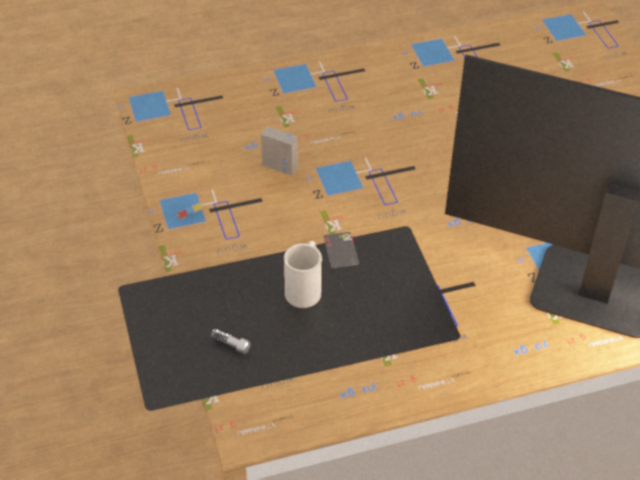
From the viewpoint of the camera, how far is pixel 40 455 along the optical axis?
2.892 m

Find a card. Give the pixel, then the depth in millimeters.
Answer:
(341,249), 2266 millimeters

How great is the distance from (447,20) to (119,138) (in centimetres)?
121.9

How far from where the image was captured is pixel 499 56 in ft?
8.742

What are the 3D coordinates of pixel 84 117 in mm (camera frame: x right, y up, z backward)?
(-739, 385, -3720)

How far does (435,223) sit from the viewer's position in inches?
91.18

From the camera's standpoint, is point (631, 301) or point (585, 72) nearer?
point (631, 301)

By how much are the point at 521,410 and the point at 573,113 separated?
58.7cm

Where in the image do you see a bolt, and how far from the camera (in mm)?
(232, 341), 2092 mm

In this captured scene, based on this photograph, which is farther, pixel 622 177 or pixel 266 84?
pixel 266 84

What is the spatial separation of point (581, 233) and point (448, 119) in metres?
0.518

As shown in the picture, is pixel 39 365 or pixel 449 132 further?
pixel 39 365

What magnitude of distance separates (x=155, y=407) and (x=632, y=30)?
2.631 metres

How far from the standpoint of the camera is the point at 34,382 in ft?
9.966

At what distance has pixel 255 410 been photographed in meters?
2.018

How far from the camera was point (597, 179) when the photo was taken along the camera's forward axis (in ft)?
6.578

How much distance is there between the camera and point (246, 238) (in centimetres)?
228.4

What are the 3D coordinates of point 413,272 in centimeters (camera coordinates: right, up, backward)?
(17.6, -6.1, -223.0)

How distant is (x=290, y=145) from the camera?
2.339 m
